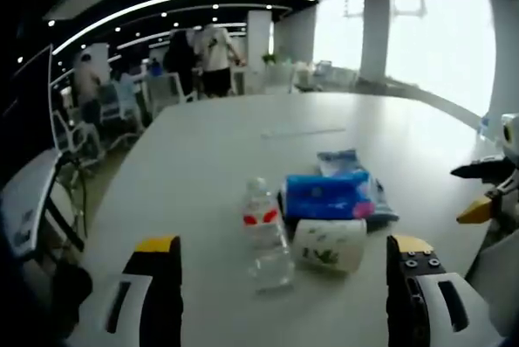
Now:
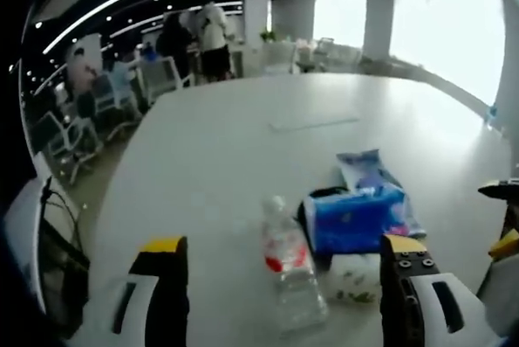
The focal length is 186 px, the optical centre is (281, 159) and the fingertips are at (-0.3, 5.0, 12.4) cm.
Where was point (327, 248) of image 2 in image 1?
[297, 214]
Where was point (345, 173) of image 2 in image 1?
[323, 168]
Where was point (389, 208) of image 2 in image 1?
[356, 187]
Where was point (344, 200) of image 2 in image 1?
[315, 178]
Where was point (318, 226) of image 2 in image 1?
[289, 196]
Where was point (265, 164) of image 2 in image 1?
[254, 161]
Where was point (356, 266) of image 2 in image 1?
[319, 225]
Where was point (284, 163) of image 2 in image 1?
[271, 161]
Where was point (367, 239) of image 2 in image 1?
[334, 211]
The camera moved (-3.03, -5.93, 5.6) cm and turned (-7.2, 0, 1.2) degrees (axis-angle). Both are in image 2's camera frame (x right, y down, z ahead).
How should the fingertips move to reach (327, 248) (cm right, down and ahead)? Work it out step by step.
In image 1: (297, 214)
Lens distortion: too large to triangulate
Estimated depth ~ 18.6 cm
Right of the camera ~ 5.1 cm
Down from the camera ~ 10.0 cm
From the fingertips = (right, down, depth) - fingertips = (5.1, 10.0, 18.6) - (-0.3, 5.0, 12.4) = (5.4, 5.0, 6.2) cm
Would closing now pinch that exact spot? no
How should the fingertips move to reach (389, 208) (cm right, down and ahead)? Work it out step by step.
In image 1: (356, 187)
Lens distortion: too large to triangulate
Estimated depth ~ 21.2 cm
Right of the camera ~ 14.4 cm
Down from the camera ~ 6.6 cm
From the fingertips = (right, down, depth) - fingertips = (14.4, 6.6, 21.2) - (-0.3, 5.0, 12.4) = (14.7, 1.6, 8.8) cm
Would closing now pinch that exact spot? no
